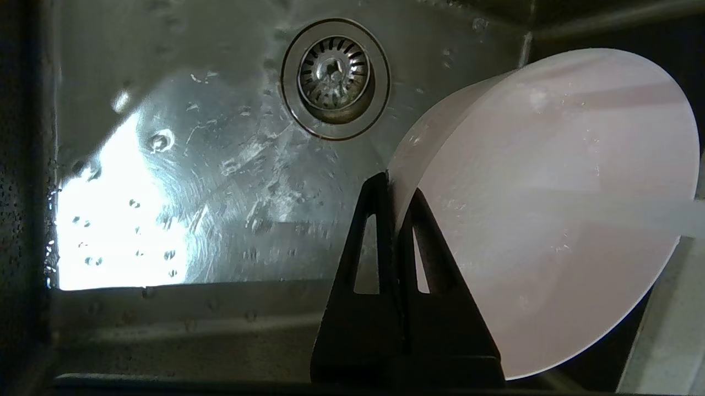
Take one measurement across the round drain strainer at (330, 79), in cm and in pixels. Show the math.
Physical size ≈ 11.6 cm
Edges: (281, 79), (388, 79)
Size in the image = 388 - 281 = 107 px
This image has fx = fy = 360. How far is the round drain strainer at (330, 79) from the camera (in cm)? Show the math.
Depth = focal length · physical size / size in the image = 360 · 11.6 / 107 = 39.0 cm
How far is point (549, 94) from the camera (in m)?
0.148
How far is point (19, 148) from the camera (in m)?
0.255
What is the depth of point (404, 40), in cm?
38.4
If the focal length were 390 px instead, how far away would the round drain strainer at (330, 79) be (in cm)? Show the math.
Depth = focal length · physical size / size in the image = 390 · 11.6 / 107 = 42.3 cm
